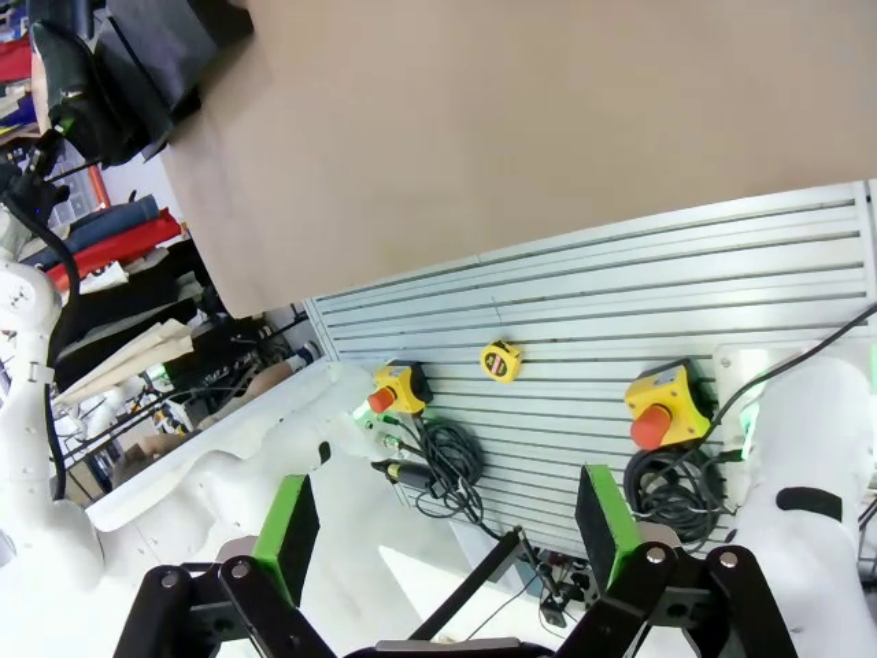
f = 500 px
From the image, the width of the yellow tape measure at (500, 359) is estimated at 6.0 centimetres.
